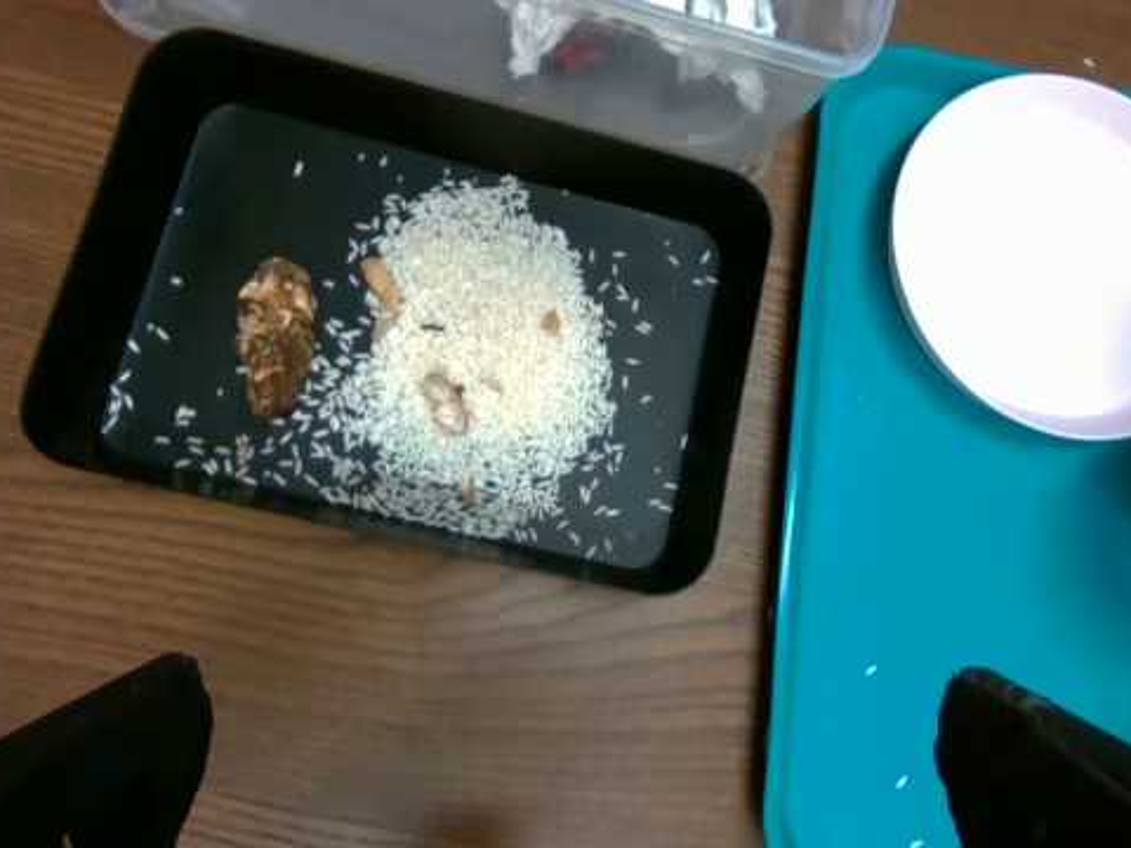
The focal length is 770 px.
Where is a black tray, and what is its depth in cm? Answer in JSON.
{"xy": [241, 107], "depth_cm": 34.5}
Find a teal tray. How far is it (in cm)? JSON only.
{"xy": [990, 540], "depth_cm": 36.3}
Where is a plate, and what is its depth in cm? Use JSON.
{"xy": [1070, 269], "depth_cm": 38.7}
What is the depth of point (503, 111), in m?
0.324
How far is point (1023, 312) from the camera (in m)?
0.379
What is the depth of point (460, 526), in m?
0.331
